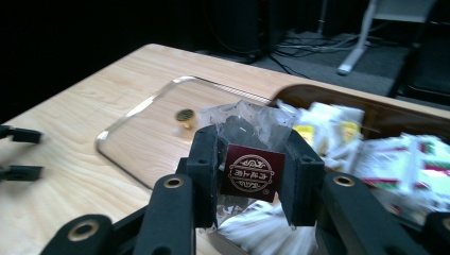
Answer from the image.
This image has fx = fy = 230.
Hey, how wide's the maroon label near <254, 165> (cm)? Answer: 2.1
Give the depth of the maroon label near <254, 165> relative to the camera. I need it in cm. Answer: 8.7
